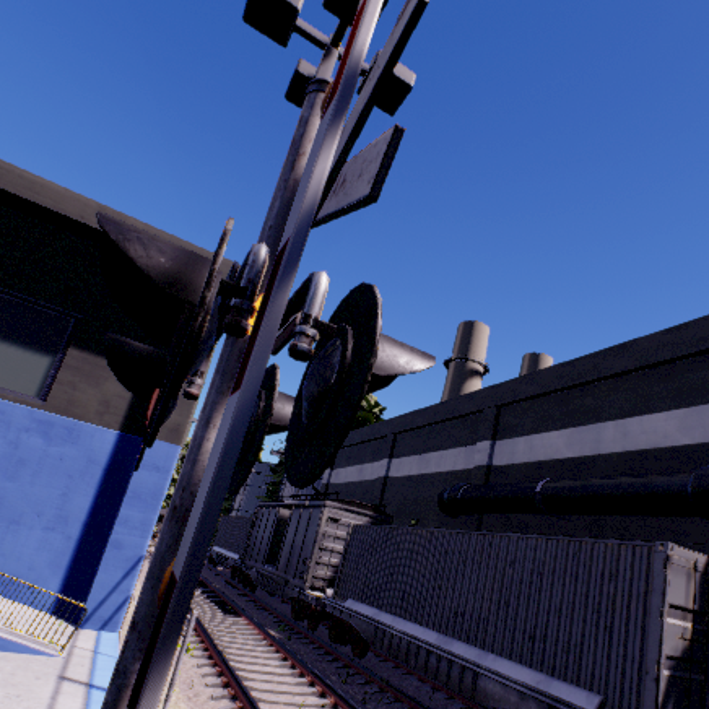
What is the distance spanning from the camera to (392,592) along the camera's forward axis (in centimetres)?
1371

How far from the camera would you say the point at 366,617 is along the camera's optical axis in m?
14.1

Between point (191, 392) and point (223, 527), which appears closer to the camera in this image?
point (191, 392)

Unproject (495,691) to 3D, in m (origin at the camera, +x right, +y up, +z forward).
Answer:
(2.66, -6.40, 8.92)

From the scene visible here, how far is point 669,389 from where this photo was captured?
1359cm

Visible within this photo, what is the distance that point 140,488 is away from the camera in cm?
1442

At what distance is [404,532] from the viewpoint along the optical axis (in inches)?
569

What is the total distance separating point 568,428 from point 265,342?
16.6 metres

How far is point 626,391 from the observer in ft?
49.0

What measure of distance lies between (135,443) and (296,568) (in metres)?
8.75

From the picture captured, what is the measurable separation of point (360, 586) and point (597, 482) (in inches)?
310

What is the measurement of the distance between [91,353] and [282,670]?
995 centimetres

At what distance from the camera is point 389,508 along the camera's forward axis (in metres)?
26.0

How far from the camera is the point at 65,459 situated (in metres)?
14.4

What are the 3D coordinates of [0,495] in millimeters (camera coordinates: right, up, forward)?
(-8781, -3639, 13667)

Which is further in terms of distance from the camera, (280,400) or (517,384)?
(517,384)

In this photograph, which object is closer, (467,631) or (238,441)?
(238,441)

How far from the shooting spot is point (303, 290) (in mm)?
2121

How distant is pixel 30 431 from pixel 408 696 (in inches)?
460

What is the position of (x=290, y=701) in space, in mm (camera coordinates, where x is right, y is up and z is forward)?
(-1273, -6937, 9750)

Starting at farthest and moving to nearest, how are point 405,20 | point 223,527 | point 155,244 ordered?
point 223,527 > point 405,20 > point 155,244

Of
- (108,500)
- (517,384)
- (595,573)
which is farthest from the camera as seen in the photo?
(517,384)

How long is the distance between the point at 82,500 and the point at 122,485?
1.00m
